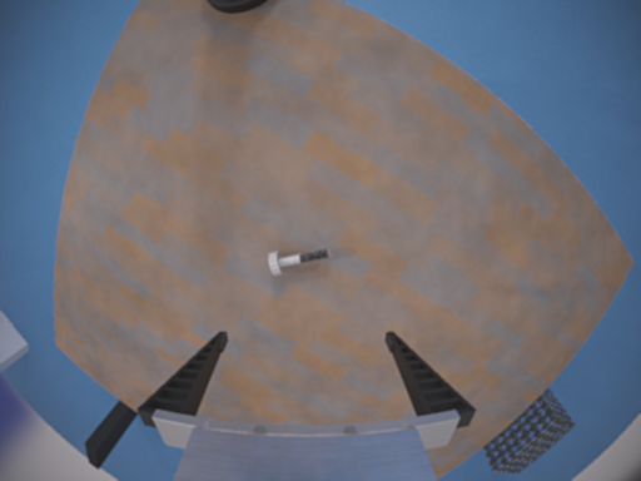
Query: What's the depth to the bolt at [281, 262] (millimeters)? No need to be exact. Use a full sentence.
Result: Seen from the camera, the bolt at [281, 262] lies at a depth of 283 mm.
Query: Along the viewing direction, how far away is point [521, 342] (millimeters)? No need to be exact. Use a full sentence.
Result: From the look of it, point [521, 342] is 309 mm from the camera.
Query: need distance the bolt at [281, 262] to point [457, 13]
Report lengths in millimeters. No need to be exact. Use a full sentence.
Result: The distance of the bolt at [281, 262] from point [457, 13] is about 1262 mm.
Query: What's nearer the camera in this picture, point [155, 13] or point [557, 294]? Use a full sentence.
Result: Of point [155, 13] and point [557, 294], nearest the camera position is point [155, 13].
